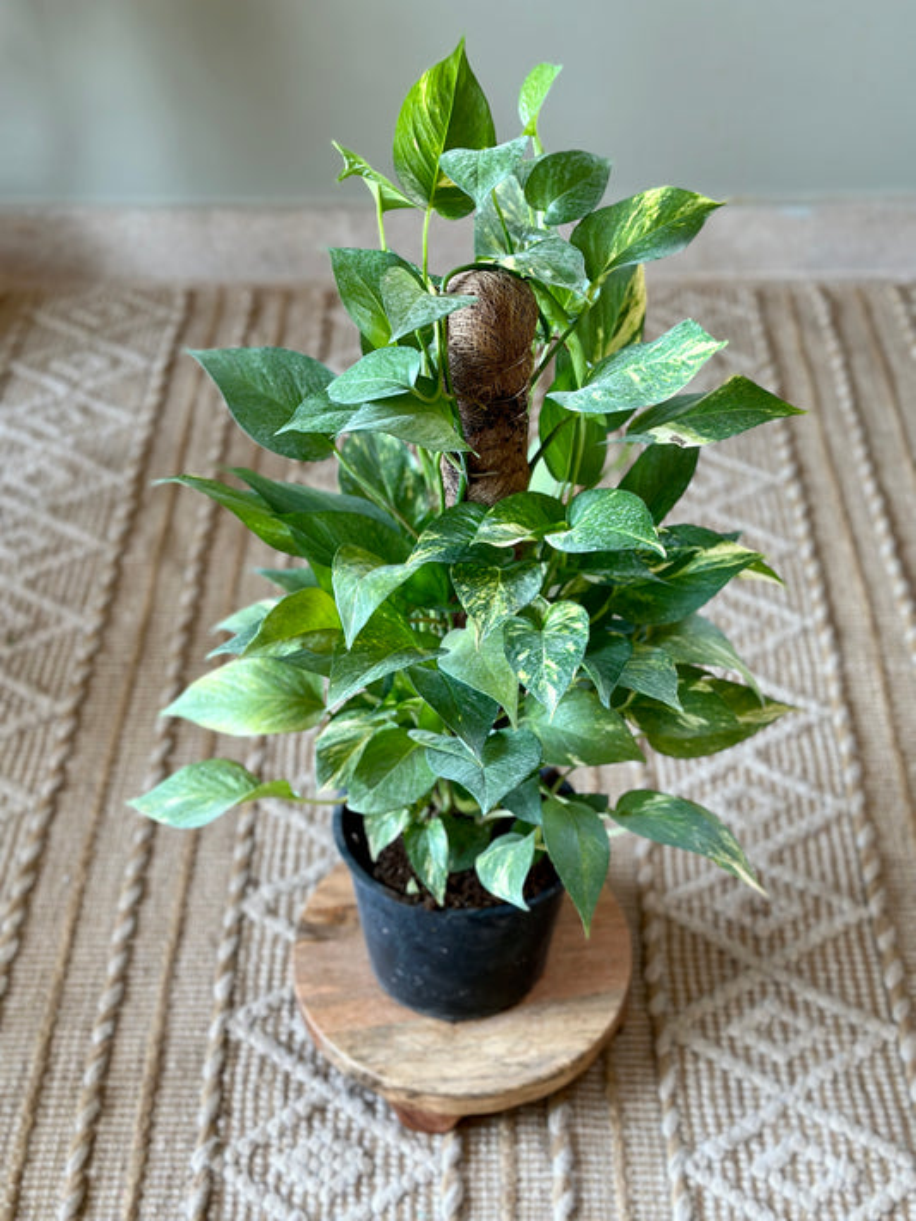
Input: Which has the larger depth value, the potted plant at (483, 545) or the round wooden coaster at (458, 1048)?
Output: The round wooden coaster.
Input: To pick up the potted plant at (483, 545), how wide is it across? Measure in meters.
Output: Roughly 0.434 m.
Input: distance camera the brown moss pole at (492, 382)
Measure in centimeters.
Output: Roughly 138.8 cm.
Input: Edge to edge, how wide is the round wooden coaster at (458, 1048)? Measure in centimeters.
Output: Roughly 27.7 cm.
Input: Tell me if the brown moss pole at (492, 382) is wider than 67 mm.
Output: No.
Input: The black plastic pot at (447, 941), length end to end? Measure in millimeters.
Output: Roughly 207 mm.
